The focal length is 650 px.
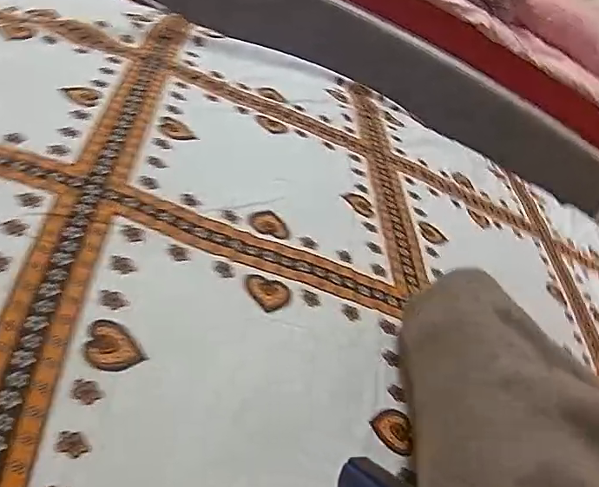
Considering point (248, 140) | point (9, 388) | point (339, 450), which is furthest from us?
point (248, 140)

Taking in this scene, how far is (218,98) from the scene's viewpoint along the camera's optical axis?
47.2 centimetres

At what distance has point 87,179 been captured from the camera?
1.040 feet

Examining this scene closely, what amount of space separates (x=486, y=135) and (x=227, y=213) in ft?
3.16

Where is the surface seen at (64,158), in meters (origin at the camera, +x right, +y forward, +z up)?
(-0.121, 0.323, 0.047)

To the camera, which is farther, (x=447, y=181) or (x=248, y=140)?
(x=447, y=181)

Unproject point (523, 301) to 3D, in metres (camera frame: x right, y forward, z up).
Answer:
(0.172, 0.469, -0.040)

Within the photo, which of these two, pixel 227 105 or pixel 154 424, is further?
pixel 227 105

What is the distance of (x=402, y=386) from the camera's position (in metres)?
0.32

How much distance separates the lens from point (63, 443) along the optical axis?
8.01 inches

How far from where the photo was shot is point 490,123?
1198 mm

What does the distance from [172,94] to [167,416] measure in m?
0.27

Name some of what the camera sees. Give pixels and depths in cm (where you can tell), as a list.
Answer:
- grey rail [307,10]: 105.0 cm
- pants [568,417]

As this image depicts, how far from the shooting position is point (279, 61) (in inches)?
23.18

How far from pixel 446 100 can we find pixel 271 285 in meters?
0.93

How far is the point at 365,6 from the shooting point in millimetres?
1114

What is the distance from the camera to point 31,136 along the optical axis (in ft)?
1.06

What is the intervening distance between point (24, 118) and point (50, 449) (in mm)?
209
